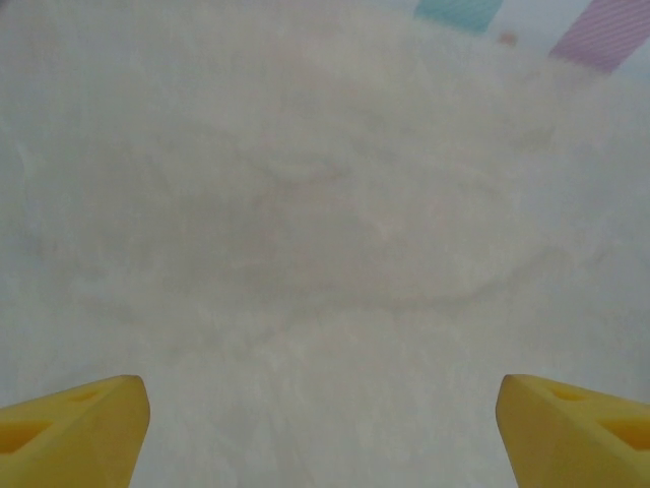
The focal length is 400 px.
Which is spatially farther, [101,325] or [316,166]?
[316,166]

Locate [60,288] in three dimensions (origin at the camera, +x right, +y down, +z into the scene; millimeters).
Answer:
(-173, 29, 265)

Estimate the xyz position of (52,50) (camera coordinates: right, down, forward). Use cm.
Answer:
(-23.1, -16.8, 34.1)

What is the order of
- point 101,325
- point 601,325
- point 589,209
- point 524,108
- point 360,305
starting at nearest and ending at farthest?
point 101,325 < point 360,305 < point 601,325 < point 589,209 < point 524,108

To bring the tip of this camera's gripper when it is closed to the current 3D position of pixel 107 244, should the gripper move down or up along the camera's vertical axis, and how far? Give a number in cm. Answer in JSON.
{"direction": "up", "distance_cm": 3.6}

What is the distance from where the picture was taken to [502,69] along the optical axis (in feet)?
1.471

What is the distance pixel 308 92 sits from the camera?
37.7 centimetres

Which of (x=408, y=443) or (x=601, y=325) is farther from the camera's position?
(x=601, y=325)

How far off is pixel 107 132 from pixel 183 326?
0.173 m

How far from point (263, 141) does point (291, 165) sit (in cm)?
3.3

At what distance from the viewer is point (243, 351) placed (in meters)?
0.272

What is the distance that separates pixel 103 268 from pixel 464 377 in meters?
0.271

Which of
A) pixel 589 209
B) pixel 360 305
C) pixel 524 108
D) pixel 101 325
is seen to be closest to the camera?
pixel 101 325

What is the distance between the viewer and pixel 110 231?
287 mm

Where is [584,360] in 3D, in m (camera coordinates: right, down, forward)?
(0.214, 0.093, 0.319)

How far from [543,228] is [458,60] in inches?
8.25

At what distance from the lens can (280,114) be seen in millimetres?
360

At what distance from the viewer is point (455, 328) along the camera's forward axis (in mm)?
308

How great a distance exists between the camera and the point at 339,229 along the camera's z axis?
12.76 inches

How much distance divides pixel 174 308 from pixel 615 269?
384 millimetres

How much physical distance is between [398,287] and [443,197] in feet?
0.329

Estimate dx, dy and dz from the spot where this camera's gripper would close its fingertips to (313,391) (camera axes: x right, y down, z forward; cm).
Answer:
(-0.5, 6.4, 17.7)

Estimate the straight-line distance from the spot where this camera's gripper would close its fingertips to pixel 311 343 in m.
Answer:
0.193

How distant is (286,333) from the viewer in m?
0.282

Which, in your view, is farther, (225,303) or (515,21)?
(515,21)

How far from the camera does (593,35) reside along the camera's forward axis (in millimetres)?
460

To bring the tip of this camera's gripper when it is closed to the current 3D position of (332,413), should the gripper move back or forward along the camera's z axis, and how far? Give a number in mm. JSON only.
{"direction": "forward", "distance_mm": 174}
